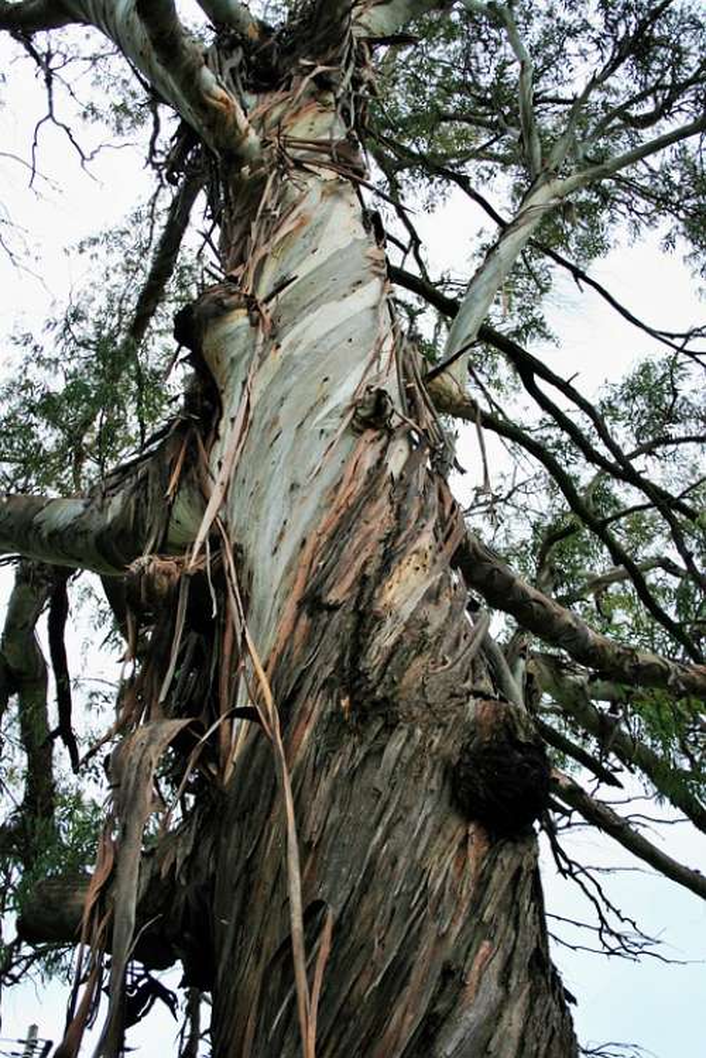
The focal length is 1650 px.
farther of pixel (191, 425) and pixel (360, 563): Pixel (191, 425)
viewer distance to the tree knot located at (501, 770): 3.69 m
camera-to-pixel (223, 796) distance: 3.91 m
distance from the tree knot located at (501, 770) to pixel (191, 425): 1.61 m
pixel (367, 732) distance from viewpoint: 3.80 m
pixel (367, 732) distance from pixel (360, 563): 0.47 m
